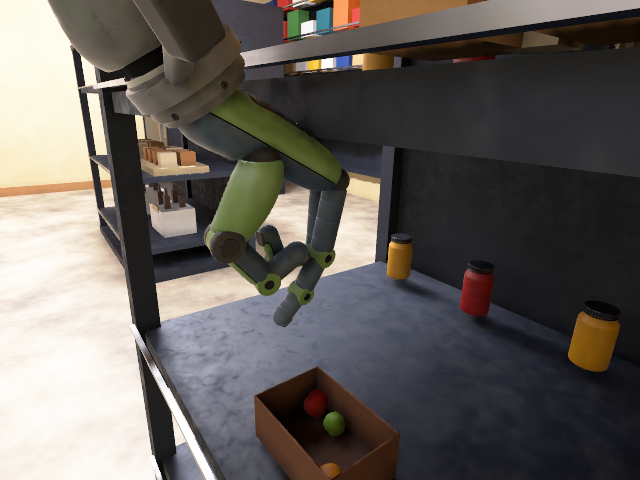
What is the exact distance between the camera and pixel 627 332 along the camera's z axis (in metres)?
0.809

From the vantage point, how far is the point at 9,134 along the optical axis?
4.526m

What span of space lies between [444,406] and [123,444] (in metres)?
1.134

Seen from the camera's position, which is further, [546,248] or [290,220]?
[290,220]

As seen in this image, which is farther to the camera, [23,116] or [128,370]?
[23,116]

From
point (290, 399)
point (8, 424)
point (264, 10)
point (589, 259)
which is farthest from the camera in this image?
point (264, 10)

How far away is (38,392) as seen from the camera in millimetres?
1535

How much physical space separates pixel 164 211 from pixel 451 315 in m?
2.164

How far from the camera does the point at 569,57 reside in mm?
124

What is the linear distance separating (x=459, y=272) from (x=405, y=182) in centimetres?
31.6

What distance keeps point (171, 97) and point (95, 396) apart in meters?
1.682

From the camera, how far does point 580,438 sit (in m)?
0.619

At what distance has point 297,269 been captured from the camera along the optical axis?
273.8 centimetres

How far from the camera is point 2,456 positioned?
1.256 metres

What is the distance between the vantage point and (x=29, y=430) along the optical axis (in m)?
1.357

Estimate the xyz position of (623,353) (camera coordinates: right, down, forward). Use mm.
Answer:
(627, 234, 821)

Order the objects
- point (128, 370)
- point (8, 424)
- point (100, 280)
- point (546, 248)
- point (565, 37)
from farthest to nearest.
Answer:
point (100, 280)
point (128, 370)
point (8, 424)
point (546, 248)
point (565, 37)

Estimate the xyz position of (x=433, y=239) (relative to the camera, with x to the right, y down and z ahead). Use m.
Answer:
(0.335, -0.001, 1.173)

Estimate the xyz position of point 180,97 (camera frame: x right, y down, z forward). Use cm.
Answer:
(-6.7, -6.9, 19.2)

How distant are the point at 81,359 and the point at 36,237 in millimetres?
2082

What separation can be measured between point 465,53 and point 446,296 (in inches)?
27.86

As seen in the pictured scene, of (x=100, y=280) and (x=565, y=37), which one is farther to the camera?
(x=100, y=280)

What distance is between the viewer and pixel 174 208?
2.708m
